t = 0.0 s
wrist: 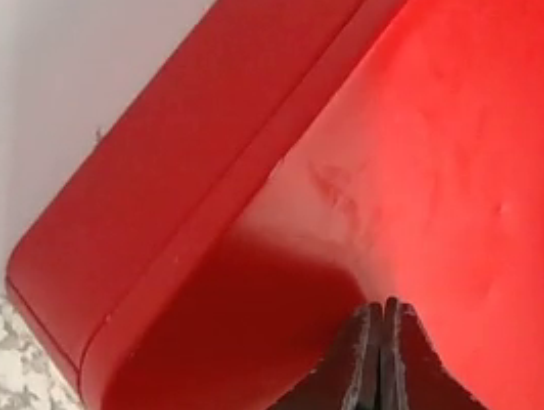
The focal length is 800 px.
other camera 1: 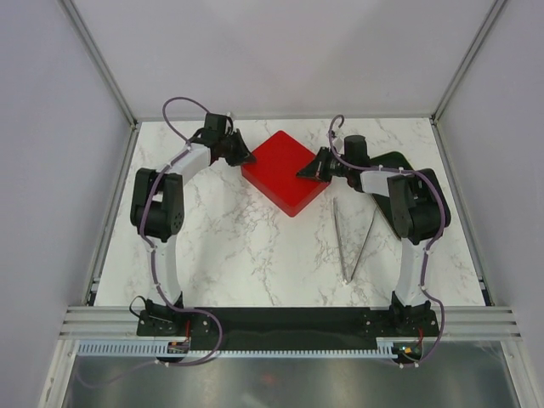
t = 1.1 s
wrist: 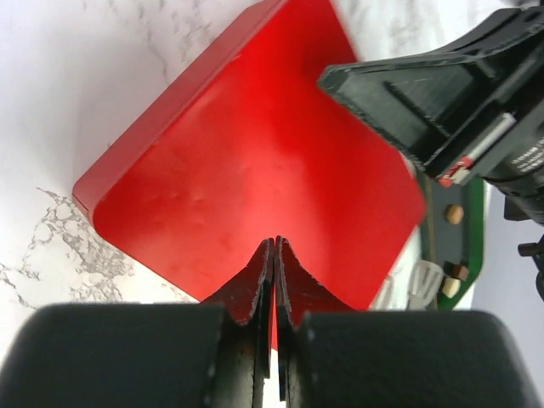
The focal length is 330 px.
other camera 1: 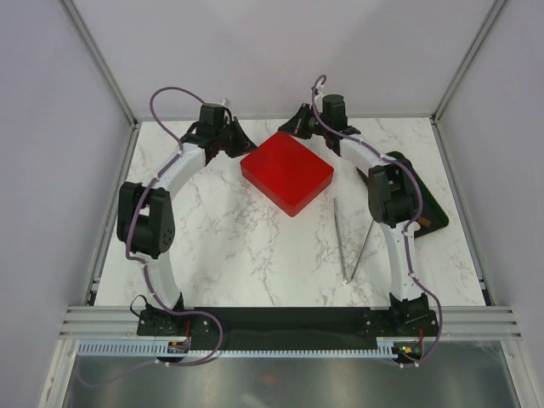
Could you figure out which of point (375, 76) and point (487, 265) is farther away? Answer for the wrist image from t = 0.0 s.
Point (487, 265) is the more distant one.
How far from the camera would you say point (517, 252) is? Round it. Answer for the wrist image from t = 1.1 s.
Roughly 65 cm.
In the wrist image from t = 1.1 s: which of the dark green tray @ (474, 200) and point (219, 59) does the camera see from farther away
The dark green tray @ (474, 200) is further away.
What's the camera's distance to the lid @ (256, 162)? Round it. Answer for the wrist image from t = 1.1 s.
Around 20 cm.
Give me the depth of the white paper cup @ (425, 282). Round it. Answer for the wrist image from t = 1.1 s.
49 cm from the camera.
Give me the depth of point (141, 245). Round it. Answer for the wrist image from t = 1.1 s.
It's 17 cm away.
